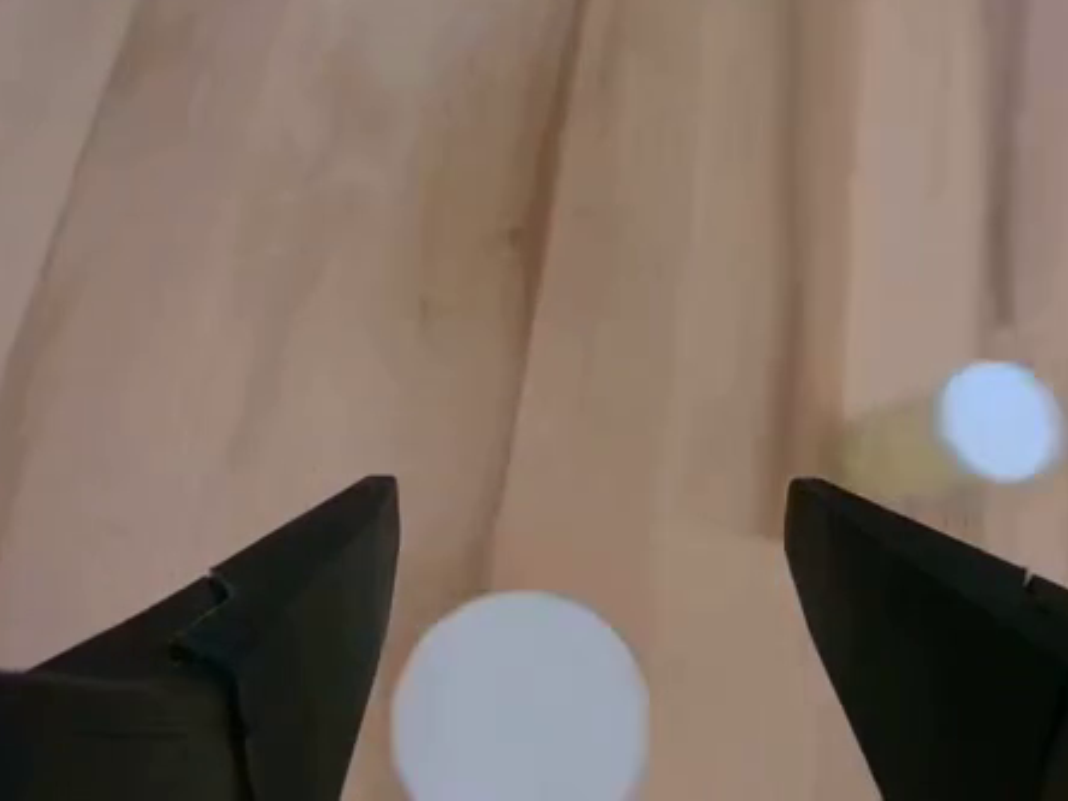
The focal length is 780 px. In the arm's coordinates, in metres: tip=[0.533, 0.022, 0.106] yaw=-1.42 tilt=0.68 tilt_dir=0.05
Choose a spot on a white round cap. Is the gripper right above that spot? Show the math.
White round cap: at (520, 693)
Going straight down, the gripper lands at: (537, 567)
Gap right in the image ≈ -0.008 m
Gap up in the image ≈ -0.027 m
Image right, in the arm's axes = (cos(yaw), sin(yaw)) = (cos(-1.42), sin(-1.42)) = (0.150, -0.989)
Image up, in the arm's axes = (-sin(yaw), cos(yaw)) = (0.989, 0.150)
Move = gap right × image right + gap up × image up = -0.008 × (0.150, -0.989) + (-0.027) × (0.989, 0.150) = (-0.028, 0.004) m
New position = tip + move = (0.533, 0.022) + (-0.028, 0.004) = (0.505, 0.026) m
Distance to move = √((-0.028)² + 0.004²) = 0.028 m
Lined up (within 0.02 m)? 0.028 ≥ 0.02, so no
